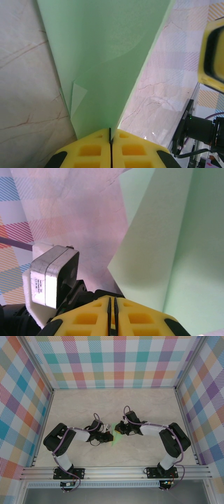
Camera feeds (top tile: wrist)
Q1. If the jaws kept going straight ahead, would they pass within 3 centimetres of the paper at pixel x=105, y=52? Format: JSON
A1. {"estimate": false}

